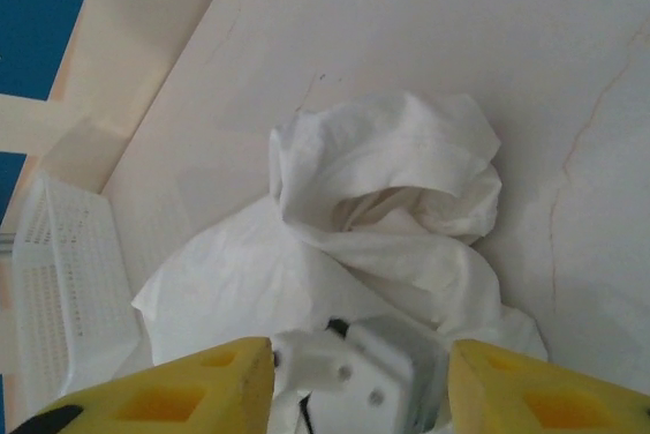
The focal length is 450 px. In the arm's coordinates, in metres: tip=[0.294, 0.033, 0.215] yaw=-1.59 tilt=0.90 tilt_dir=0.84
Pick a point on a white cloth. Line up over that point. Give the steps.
White cloth: at (386, 185)
Where the gripper would land: (619, 281)
Offset right in the image ≈ -0.099 m
Offset up in the image ≈ 0.052 m
Image right, in the arm's axes = (cos(yaw), sin(yaw)) = (cos(-1.59), sin(-1.59)) = (-0.019, -1.000)
Image up, in the arm's axes = (-sin(yaw), cos(yaw)) = (1.000, -0.019)
Move = offset right × image right + offset up × image up = -0.099 × (-0.019, -1.000) + 0.052 × (1.000, -0.019) = (0.054, 0.098) m
New position = tip + move = (0.294, 0.033) + (0.054, 0.098) = (0.348, 0.131) m
Length of the move = √(0.054² + 0.098²) = 0.112 m
Lined up before the move (within 0.02 m)? 0.112 ≥ 0.02, so no
